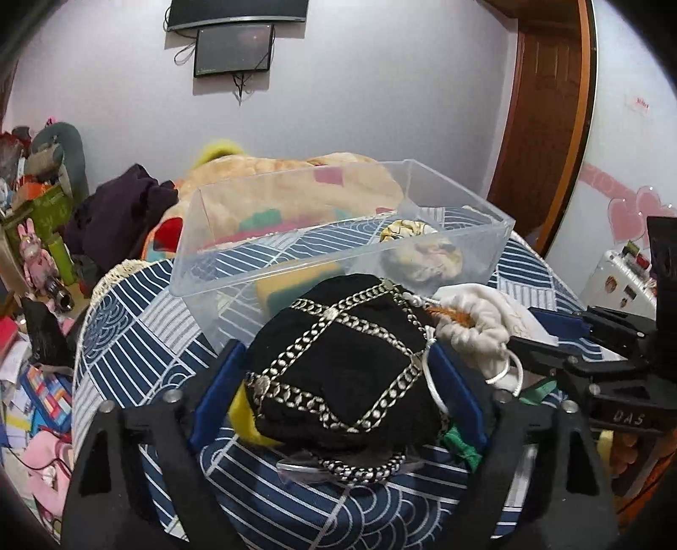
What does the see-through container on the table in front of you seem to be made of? Clear plastic
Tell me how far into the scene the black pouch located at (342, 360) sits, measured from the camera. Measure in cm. Around 10.1 centimeters.
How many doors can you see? One
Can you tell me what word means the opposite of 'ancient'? Modern
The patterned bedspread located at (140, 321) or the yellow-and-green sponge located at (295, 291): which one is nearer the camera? The yellow-and-green sponge.
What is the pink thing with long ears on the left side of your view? A toy rabbit
